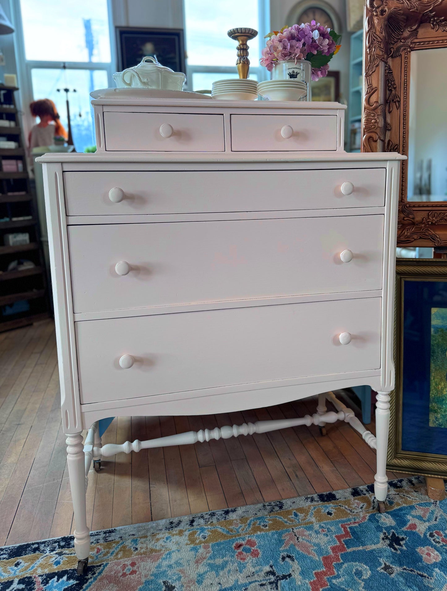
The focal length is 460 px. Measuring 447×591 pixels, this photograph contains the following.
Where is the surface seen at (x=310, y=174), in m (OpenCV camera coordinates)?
(0.23, -0.33, 1.26)

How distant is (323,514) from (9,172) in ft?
11.5

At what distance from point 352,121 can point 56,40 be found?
3.13 m

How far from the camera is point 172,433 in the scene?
80.1 inches

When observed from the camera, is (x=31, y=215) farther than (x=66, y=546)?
Yes

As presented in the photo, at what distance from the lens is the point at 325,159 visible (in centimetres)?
124

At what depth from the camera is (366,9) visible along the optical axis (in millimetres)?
1533

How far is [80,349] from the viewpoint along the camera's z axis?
47.0 inches

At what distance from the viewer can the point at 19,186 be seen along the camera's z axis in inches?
155

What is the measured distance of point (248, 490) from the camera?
1.61 m

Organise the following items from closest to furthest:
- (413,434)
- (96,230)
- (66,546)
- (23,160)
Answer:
(96,230) → (66,546) → (413,434) → (23,160)

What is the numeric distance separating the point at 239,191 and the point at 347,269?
387mm

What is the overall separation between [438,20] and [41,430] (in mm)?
2217

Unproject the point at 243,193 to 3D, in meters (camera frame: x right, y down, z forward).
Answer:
(0.05, -0.27, 1.23)

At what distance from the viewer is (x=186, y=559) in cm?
131

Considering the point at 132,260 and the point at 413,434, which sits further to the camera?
the point at 413,434

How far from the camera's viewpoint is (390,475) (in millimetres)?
1670

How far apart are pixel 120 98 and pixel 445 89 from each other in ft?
3.72

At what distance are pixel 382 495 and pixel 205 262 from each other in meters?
0.94

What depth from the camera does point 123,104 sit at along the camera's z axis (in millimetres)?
1160

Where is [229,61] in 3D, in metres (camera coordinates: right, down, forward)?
(0.06, -2.44, 4.85)

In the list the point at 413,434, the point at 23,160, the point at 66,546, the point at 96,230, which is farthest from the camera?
the point at 23,160

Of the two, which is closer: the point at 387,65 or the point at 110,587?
the point at 110,587
